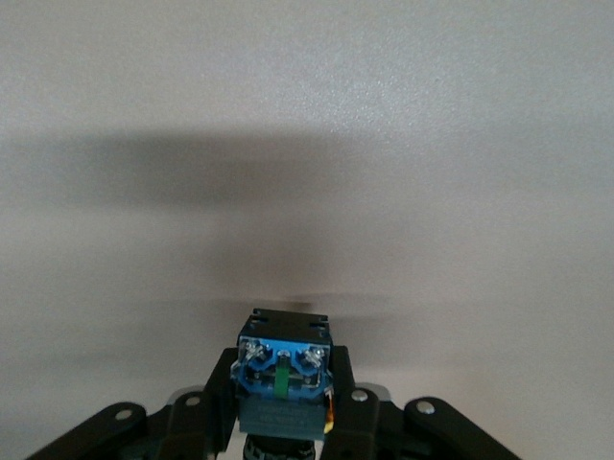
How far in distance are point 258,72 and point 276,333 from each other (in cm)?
9.7

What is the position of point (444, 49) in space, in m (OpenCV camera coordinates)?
(0.051, -0.068, 0.138)

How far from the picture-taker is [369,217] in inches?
6.07

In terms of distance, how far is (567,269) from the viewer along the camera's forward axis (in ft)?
0.542

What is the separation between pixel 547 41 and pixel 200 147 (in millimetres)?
138

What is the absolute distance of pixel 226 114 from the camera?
14.1 centimetres

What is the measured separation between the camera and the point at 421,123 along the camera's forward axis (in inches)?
5.71

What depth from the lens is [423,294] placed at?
0.165 metres

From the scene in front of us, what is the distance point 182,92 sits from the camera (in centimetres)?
13.8

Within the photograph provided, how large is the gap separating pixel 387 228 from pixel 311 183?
0.037 meters

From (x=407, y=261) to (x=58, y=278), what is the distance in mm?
148

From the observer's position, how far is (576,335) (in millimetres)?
174

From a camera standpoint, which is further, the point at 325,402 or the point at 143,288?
the point at 143,288

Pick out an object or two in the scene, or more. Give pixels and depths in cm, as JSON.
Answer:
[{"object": "button", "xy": [280, 379], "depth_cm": 13.3}]

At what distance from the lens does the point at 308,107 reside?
14.1 centimetres

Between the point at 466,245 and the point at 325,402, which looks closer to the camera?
the point at 325,402

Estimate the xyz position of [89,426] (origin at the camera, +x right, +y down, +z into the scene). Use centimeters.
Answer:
(-6.1, 5.4, 10.2)
